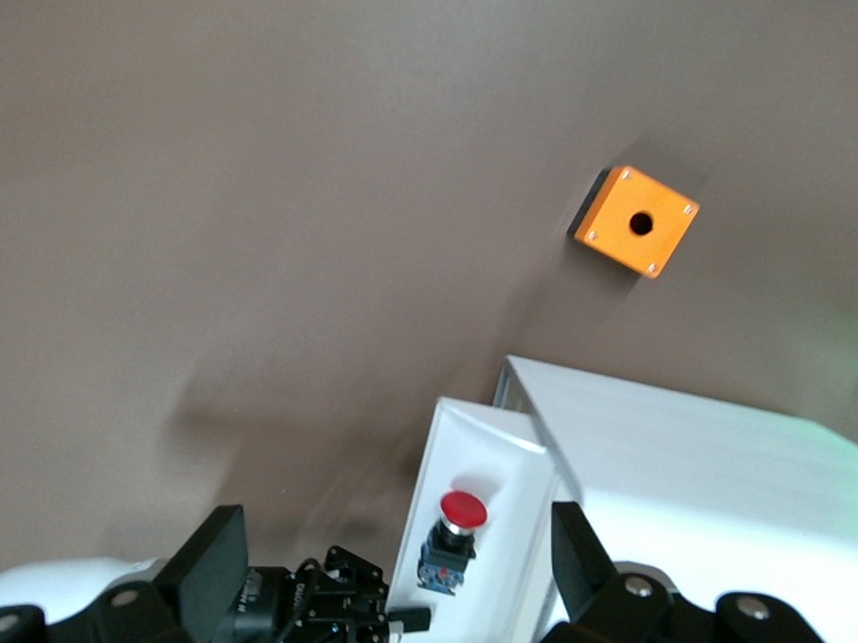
Determine whether the button at (461, 512) is narrower than 2 cm. (yes/no)
no
How far does the camera sit from the button at (461, 512) in centimetres? Roughly is fine.
The depth is 39 cm.
